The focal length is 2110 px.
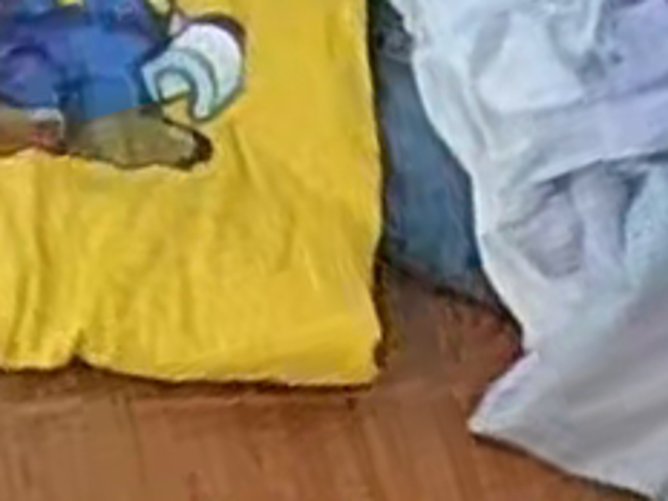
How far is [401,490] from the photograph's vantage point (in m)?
0.623

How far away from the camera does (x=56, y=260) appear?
1.993ft

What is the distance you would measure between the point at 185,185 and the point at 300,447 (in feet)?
0.283

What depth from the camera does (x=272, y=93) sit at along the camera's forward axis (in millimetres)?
664

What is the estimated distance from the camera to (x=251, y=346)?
608 mm

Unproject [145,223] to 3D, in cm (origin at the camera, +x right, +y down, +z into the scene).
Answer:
(-5.5, -0.8, 62.0)

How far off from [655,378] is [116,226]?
0.523ft

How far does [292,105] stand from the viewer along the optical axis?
0.661 meters

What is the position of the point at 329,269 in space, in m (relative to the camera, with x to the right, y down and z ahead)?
(-0.001, 0.005, 0.621)

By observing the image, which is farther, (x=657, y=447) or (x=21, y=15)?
(x=21, y=15)

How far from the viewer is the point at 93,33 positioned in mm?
669

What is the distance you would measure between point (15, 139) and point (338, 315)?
0.363 ft

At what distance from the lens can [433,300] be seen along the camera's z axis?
25.87 inches

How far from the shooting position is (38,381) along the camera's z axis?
60.9 centimetres

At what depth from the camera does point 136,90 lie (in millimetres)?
663

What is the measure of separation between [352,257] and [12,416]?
11.0 cm

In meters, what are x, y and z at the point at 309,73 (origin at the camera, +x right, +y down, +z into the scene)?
(-0.008, -0.055, 0.665)

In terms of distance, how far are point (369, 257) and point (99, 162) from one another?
0.085 meters

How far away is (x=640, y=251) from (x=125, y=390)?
151mm
